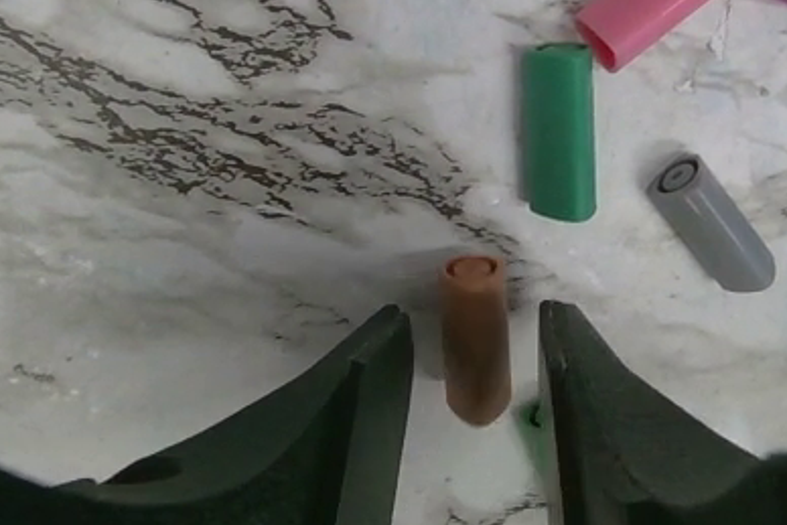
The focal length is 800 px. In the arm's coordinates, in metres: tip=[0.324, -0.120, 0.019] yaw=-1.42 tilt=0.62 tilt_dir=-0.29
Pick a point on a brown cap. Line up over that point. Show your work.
Brown cap: pixel (473, 280)
Where the gripper would land: (472, 320)
Error right in the picture ≈ -0.001 m
Error up in the picture ≈ 0.009 m
Picture right, in the arm's axes = (cos(yaw), sin(yaw)) = (cos(-1.42), sin(-1.42)) = (0.150, -0.989)
Picture up, in the arm's axes = (-sin(yaw), cos(yaw)) = (0.989, 0.150)
Move = error right × picture right + error up × picture up = -0.001 × (0.150, -0.989) + 0.009 × (0.989, 0.150) = (0.009, 0.002) m
Target = tip + move = (0.324, -0.120) + (0.009, 0.002) = (0.333, -0.118) m
Distance to move = √(0.009² + 0.002²) = 0.009 m
Lined up before the move (within 0.02 m)? 0.009 < 0.02, so yes
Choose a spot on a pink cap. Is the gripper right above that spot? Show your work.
Pink cap: pixel (627, 19)
Where the gripper would land: (472, 320)
Error right in the picture ≈ 0.027 m
Error up in the picture ≈ 0.054 m
Picture right, in the arm's axes = (cos(yaw), sin(yaw)) = (cos(-1.42), sin(-1.42)) = (0.150, -0.989)
Picture up, in the arm's axes = (-sin(yaw), cos(yaw)) = (0.989, 0.150)
Move = error right × picture right + error up × picture up = 0.027 × (0.150, -0.989) + 0.054 × (0.989, 0.150) = (0.057, -0.019) m
Target = tip + move = (0.324, -0.120) + (0.057, -0.019) = (0.381, -0.139) m
Distance to move = √(0.057² + (-0.019)²) = 0.060 m
Lined up (within 0.02 m)? 0.060 ≥ 0.02, so no
